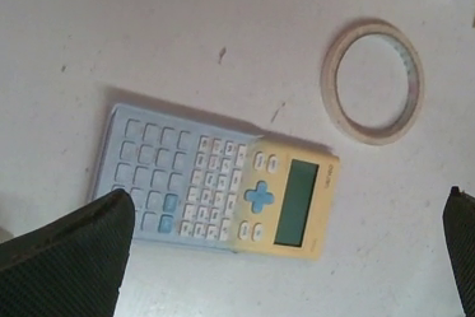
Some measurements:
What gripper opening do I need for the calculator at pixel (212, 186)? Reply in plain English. I'd say 77 millimeters.
